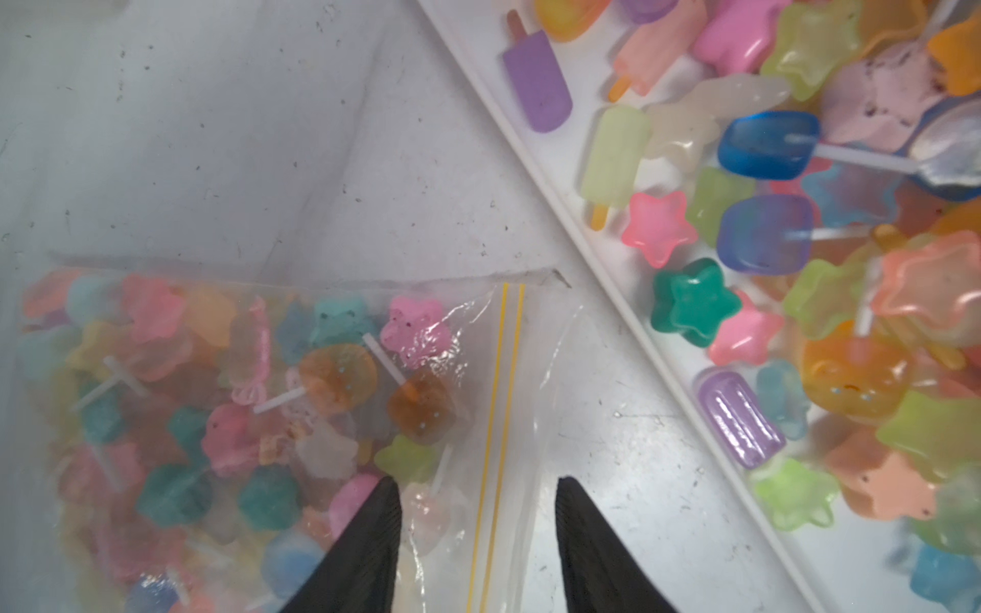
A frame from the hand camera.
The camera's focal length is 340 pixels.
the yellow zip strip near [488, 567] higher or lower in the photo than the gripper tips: lower
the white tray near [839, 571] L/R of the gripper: right
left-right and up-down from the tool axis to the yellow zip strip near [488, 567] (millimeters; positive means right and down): 2, 51
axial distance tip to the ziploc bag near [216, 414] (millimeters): 30
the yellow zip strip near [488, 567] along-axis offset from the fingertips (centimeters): 1.0
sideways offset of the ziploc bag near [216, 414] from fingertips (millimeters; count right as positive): -95
